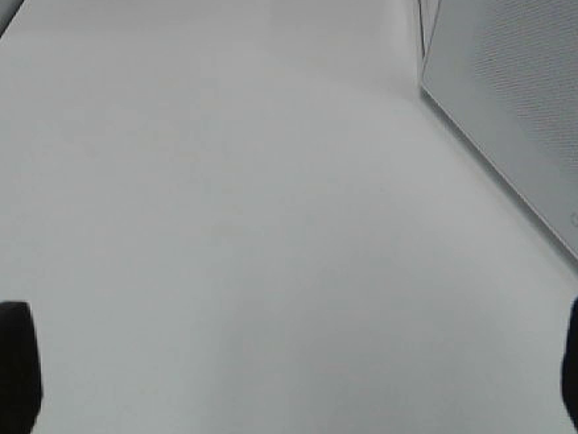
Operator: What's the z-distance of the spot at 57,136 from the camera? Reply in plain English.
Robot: The spot at 57,136 sits about 51.0 cm away.
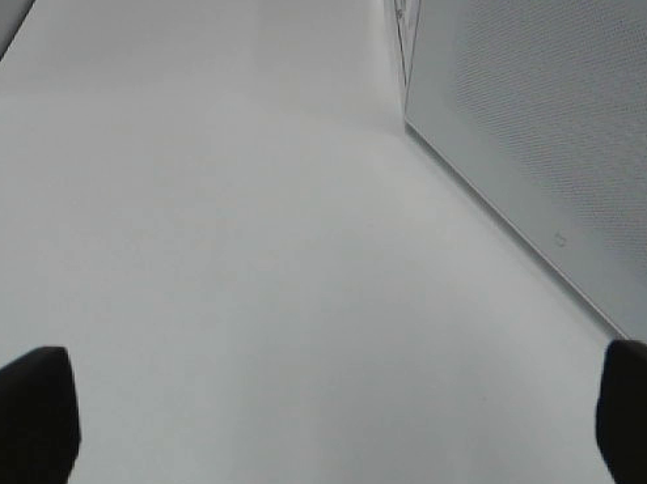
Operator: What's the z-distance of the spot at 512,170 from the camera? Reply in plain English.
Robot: The spot at 512,170 sits about 43.6 cm away.
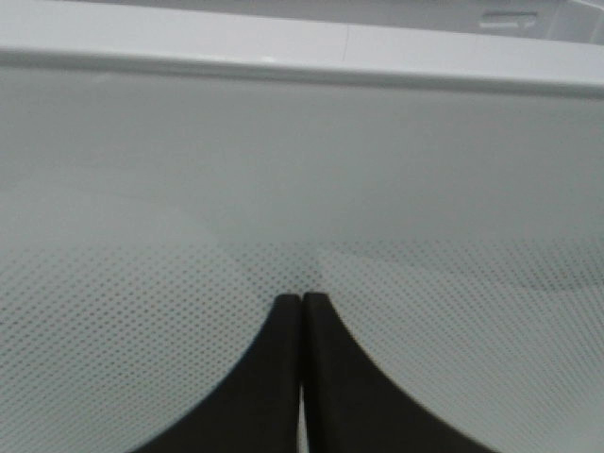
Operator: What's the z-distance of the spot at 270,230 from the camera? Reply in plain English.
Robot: The spot at 270,230 sits about 11.7 cm away.
